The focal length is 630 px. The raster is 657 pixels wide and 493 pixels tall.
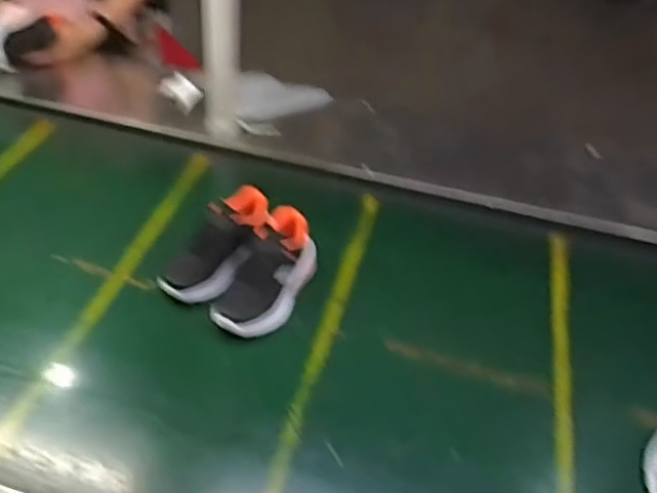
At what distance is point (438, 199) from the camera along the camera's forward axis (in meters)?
1.182

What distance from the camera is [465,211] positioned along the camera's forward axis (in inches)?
46.10

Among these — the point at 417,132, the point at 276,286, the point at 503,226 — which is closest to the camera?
the point at 276,286

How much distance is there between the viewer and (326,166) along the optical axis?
121.9cm

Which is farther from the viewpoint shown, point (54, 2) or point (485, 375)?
point (54, 2)

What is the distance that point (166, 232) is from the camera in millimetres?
1029

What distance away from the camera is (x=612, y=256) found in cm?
122.3

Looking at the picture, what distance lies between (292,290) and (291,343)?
9.1cm

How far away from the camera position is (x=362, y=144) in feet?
4.312

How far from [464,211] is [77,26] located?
37.41 inches

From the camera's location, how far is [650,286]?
1.180m

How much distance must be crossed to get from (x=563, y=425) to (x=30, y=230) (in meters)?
0.894

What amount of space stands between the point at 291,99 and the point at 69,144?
47.1 cm

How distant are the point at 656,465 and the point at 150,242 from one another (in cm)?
78.6

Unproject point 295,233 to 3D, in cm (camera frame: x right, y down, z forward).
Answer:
(-5.3, -2.0, 98.8)

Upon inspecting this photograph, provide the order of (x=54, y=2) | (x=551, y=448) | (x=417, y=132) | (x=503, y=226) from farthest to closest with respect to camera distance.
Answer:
(x=417, y=132)
(x=54, y=2)
(x=503, y=226)
(x=551, y=448)

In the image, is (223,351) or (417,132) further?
(417,132)

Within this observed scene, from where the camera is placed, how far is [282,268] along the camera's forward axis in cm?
94.2

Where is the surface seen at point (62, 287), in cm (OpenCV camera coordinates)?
(-43.1, 6.6, 97.8)

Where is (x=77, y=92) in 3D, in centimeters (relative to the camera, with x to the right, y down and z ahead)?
(-60.3, -36.7, 148.6)

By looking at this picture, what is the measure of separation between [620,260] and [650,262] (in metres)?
0.048

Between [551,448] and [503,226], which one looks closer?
[551,448]

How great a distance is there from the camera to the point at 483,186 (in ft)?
4.917
